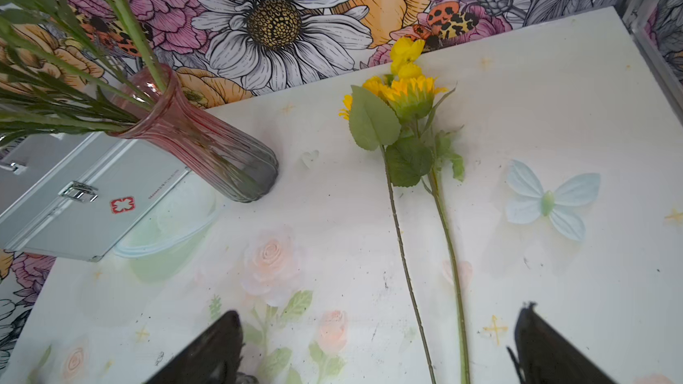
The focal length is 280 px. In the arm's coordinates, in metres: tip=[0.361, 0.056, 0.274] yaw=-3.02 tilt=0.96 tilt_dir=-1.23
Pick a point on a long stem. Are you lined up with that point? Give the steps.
Long stem: pixel (423, 337)
Where the gripper would land if it went straight down: (445, 316)
Gap right in the image ≈ -0.027 m
Gap up in the image ≈ -0.021 m
Image right, in the arm's axes = (cos(yaw), sin(yaw)) = (cos(-3.02), sin(-3.02)) = (-0.993, -0.121)
Image up, in the arm's axes = (-sin(yaw), cos(yaw)) = (0.121, -0.993)
Move = gap right × image right + gap up × image up = -0.027 × (-0.993, -0.121) + (-0.021) × (0.121, -0.993) = (0.024, 0.024) m
Goal = tip + move = (0.361, 0.056) + (0.024, 0.024) = (0.385, 0.080) m
Distance to move = √(0.024² + 0.024²) = 0.034 m
Lined up (within 0.02 m)? 0.034 ≥ 0.02, so no
